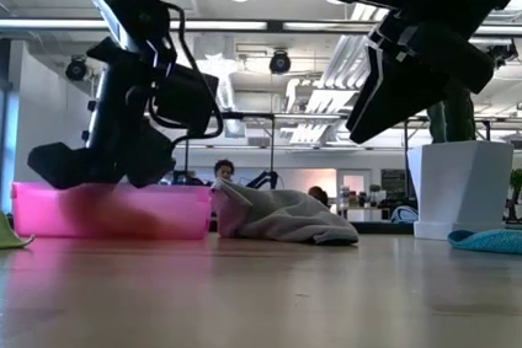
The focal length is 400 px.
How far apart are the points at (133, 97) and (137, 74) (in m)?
0.03
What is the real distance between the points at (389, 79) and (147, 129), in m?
0.31
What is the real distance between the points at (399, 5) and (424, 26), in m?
0.07
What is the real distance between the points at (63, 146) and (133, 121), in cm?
8.3
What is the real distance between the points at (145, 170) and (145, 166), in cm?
0.5
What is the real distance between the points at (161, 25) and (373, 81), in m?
0.24
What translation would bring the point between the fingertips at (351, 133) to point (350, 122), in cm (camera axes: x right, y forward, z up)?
0.2, 1.4, 1.2
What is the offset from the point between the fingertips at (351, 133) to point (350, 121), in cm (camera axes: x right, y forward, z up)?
0.2, 1.3, 1.3
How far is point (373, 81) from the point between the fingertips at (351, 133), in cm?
5.0
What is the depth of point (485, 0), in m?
0.28
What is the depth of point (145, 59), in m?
0.51
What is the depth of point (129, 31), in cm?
44.6
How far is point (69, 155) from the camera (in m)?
0.45
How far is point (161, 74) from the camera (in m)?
0.47
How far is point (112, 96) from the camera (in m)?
0.45
